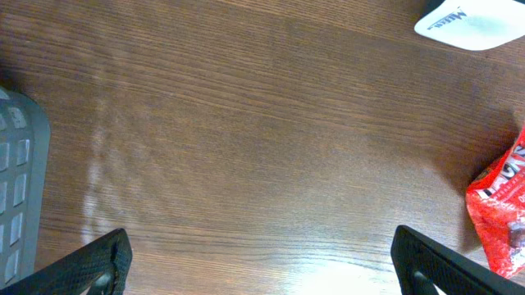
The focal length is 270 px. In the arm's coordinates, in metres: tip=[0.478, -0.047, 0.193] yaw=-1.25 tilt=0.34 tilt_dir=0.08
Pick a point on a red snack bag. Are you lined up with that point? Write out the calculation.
Red snack bag: pixel (496, 189)
Where the gripper would land: (247, 155)
Offset right in the image ≈ 0.279 m
Offset up in the image ≈ -0.035 m
Image right, in the arm's axes = (cos(yaw), sin(yaw)) = (cos(-1.25), sin(-1.25)) = (0.315, -0.949)
Image up, in the arm's axes = (-sin(yaw), cos(yaw)) = (0.949, 0.315)
Move = offset right * image right + offset up * image up = 0.279 * (0.315, -0.949) + (-0.035) * (0.949, 0.315) = (0.055, -0.276) m
New position = tip + move = (0.478, -0.047) + (0.055, -0.276) = (0.533, -0.323) m
Distance to move = sqrt(0.055^2 + (-0.276)^2) = 0.281 m
Lined up (within 0.02 m)? 0.281 >= 0.02, so no
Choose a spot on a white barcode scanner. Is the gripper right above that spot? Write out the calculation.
White barcode scanner: pixel (474, 24)
Where the gripper would land: (247, 155)
Offset right in the image ≈ 0.211 m
Offset up in the image ≈ 0.132 m
Image right, in the arm's axes = (cos(yaw), sin(yaw)) = (cos(-1.25), sin(-1.25)) = (0.315, -0.949)
Image up, in the arm's axes = (-sin(yaw), cos(yaw)) = (0.949, 0.315)
Move = offset right * image right + offset up * image up = 0.211 * (0.315, -0.949) + 0.132 * (0.949, 0.315) = (0.192, -0.159) m
New position = tip + move = (0.478, -0.047) + (0.192, -0.159) = (0.670, -0.206) m
Distance to move = sqrt(0.192^2 + (-0.159)^2) = 0.249 m
Lined up (within 0.02 m)? 0.249 >= 0.02, so no
